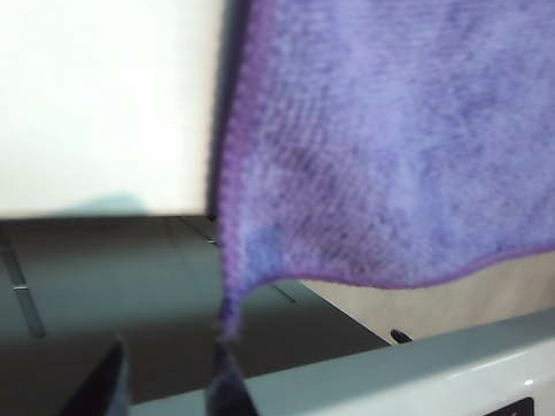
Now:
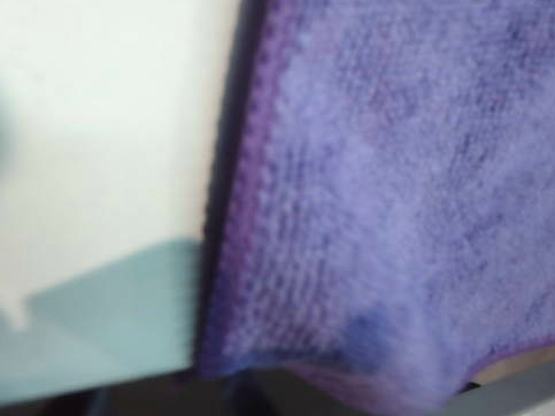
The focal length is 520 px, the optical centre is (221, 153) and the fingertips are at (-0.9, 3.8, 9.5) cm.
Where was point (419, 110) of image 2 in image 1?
out of view
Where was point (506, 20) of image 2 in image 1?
out of view
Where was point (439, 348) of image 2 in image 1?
[435, 220]
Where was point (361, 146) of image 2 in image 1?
out of view
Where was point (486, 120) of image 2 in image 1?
out of view
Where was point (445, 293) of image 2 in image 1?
[443, 171]
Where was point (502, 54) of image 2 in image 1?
out of view
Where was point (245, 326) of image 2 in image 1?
[257, 150]
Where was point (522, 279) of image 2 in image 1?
[520, 172]
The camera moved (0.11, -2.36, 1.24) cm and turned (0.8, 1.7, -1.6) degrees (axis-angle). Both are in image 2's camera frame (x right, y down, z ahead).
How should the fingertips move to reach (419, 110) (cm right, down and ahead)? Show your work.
In image 1: out of view, so can't triangulate
Estimated depth ≈ 8.9 cm
Right of the camera = (x − centre x) × depth ÷ focal length = (419 − 221) × 8.9 ÷ 520 = 3.4 cm
Down from the camera = (y − centre y) × depth ÷ focal length = (110 − 153) × 8.9 ÷ 520 = -0.7 cm
Offset = (right, down, depth) − fingertips = (3.4, -0.7, 8.9) − (-0.9, 3.8, 9.5) = (4.3, -4.5, -0.6) cm
Between the fingers? no
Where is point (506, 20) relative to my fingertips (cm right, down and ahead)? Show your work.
In image 1: out of view, so can't triangulate
Estimated depth ≈ 9.2 cm
Right of the camera = (x − centre x) × depth ÷ focal length = (506 − 221) × 9.2 ÷ 520 = 5.0 cm
Down from the camera = (y − centre y) × depth ÷ focal length = (20 − 153) × 9.2 ÷ 520 = -2.4 cm
Offset = (right, down, depth) − fingertips = (5.0, -2.4, 9.2) − (-0.9, 3.8, 9.5) = (5.9, -6.2, -0.3) cm
Between the fingers? no
